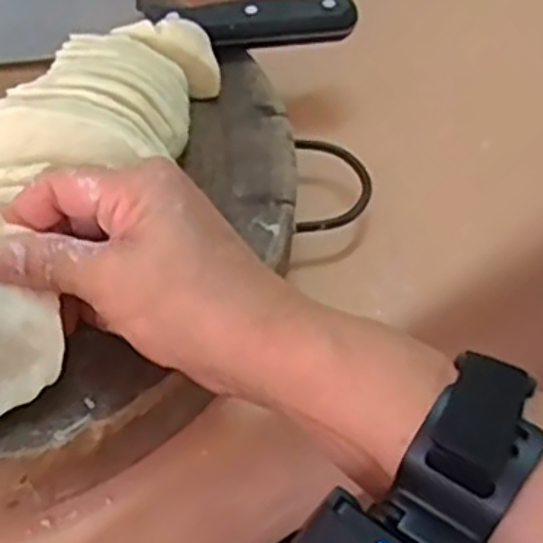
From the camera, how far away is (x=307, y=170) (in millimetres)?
455

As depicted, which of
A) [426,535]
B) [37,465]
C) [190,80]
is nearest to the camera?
[426,535]

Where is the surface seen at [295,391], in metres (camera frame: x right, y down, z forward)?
(0.008, 0.041, 0.290)

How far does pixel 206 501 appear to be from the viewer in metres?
0.371

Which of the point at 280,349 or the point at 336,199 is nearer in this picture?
the point at 280,349

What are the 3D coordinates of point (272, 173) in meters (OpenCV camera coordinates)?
(0.000, -0.046, 0.409)

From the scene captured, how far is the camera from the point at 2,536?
0.317m

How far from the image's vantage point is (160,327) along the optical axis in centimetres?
28.7

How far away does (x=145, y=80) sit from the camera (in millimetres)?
395

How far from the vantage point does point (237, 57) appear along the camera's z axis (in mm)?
453

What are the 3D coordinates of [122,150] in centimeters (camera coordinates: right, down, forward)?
(-6.3, -5.1, 36.2)

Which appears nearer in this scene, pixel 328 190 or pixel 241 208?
pixel 241 208

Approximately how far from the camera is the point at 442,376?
28.2cm

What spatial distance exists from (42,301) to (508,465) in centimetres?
17.3

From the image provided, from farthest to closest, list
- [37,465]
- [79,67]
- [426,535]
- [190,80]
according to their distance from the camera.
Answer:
[190,80] → [79,67] → [37,465] → [426,535]

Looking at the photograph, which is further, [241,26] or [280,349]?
[241,26]

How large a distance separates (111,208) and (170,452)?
0.359 feet

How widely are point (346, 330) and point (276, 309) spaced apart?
2.5 cm

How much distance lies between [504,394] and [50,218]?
0.568ft

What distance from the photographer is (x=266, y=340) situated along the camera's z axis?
28.9cm

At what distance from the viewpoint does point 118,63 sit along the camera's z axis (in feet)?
1.290

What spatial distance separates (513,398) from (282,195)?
15.9 centimetres

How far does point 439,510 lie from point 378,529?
2.1 cm
